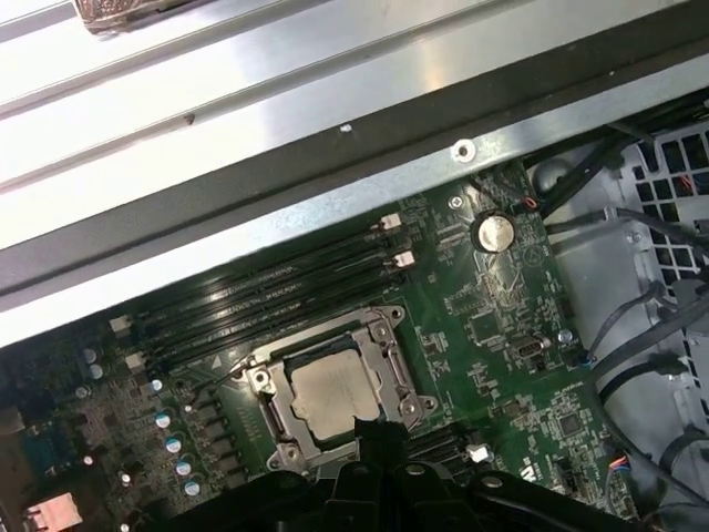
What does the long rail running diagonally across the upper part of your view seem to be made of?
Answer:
It seems to be made of bare, silvery metal, probably aluminium.
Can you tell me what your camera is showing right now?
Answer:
I'm looking down at a computer motherboard with an exposed processor in its socket, memory slots beside it, cables to the right, metal rails across the top and part of my black gripper at the bottom.
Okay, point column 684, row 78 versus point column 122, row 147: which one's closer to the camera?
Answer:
point column 684, row 78
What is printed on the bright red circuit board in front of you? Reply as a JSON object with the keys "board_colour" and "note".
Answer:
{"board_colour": "green", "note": "The circuit board is green, not bright red, and most of its printing is too small to read."}
